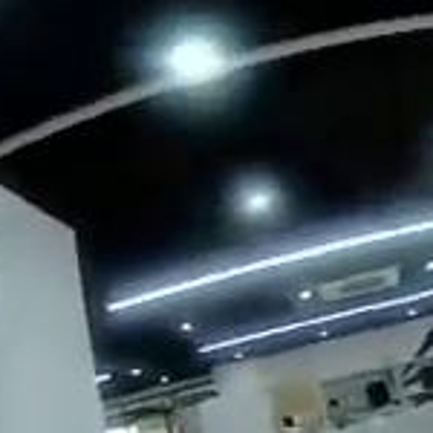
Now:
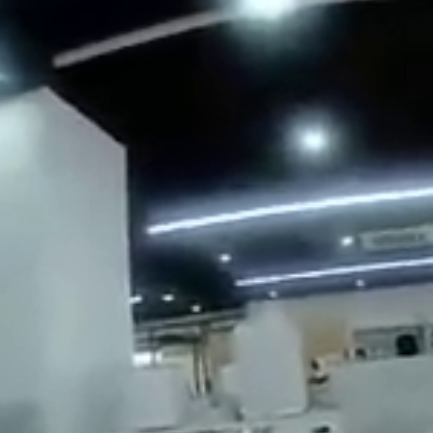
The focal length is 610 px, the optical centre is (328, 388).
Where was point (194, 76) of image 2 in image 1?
[134, 148]
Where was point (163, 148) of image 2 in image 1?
[111, 225]
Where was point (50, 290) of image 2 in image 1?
[16, 383]
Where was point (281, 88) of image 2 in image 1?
[221, 151]
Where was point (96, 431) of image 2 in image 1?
out of view
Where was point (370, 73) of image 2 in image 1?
[308, 126]
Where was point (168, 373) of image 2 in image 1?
out of view
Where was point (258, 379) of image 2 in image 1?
out of view
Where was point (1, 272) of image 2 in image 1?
out of view
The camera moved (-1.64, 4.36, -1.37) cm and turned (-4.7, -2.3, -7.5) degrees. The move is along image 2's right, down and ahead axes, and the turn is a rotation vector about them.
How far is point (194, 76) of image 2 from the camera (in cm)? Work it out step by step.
In image 1: (134, 148)
Lens distortion: too large to triangulate
Depth by eye ≈ 335.2 cm
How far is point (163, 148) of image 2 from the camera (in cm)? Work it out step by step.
In image 1: (111, 225)
Lens distortion: too large to triangulate
Depth by eye ≈ 419.4 cm
